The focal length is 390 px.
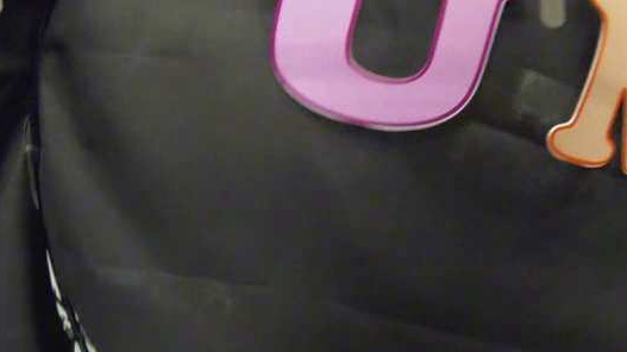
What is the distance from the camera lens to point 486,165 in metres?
0.413

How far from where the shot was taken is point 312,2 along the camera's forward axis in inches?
16.35

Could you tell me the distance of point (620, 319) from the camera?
1.427 ft

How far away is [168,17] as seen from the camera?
435 mm

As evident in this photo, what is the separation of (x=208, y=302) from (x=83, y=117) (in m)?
0.341

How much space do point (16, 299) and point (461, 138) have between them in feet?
2.041

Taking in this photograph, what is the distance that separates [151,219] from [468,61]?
431mm

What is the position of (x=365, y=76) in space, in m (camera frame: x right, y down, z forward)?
(0.058, -0.132, 0.425)

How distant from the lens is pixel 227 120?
0.446m

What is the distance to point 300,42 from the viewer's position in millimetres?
429

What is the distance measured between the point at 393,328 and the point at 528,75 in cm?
40.0

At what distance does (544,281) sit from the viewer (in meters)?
0.441

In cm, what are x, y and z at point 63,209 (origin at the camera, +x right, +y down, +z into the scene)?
(-35.4, 3.6, 45.5)

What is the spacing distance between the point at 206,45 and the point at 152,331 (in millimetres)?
431

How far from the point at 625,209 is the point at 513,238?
186 mm

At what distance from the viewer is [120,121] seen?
1.504 ft

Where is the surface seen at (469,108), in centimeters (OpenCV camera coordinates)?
(17.4, -9.3, 40.3)

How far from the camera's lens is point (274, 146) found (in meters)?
0.443
